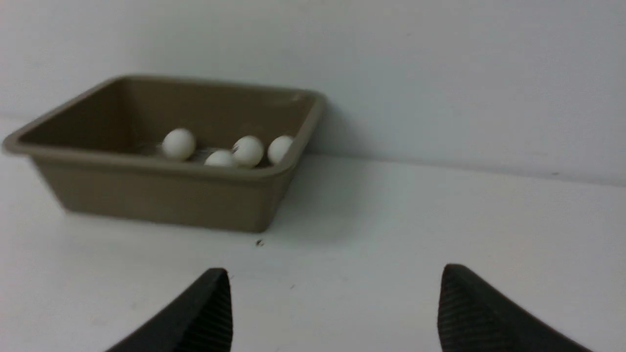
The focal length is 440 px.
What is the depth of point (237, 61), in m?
0.60
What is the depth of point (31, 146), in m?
0.44
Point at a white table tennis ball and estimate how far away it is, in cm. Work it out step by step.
Position in the image: (179, 142)
Edges: (162, 144), (195, 144)
Size in the image = 195 − 162 = 33 px
Physical size ≈ 4.2 cm
Depth = focal length × physical size / size in the image = 440 × 4.2 / 33 = 56.0 cm
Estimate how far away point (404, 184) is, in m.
0.57
